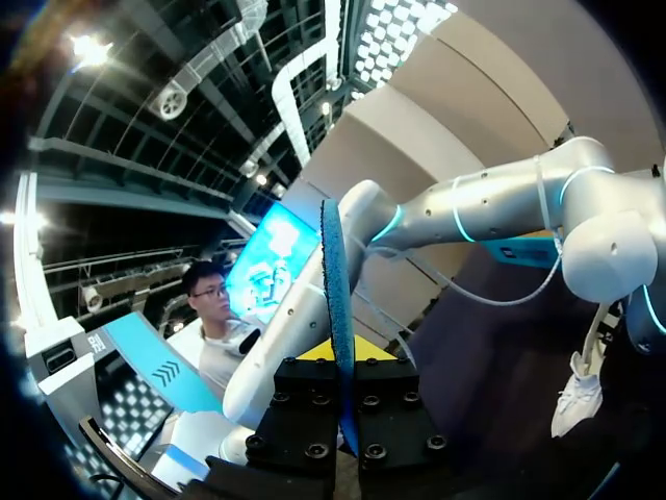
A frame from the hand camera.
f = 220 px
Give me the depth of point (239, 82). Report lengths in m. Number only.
3.38
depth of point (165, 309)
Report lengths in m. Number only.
4.53
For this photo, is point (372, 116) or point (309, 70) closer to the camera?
point (372, 116)
